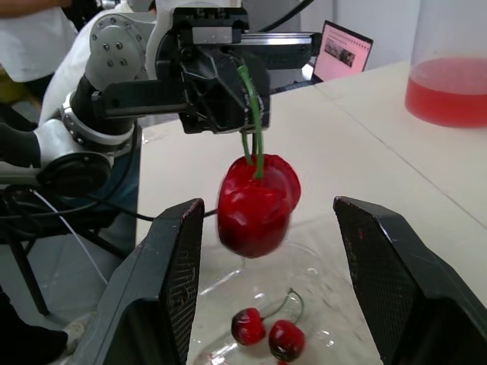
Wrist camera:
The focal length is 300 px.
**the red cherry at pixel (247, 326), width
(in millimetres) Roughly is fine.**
approximately 28 mm

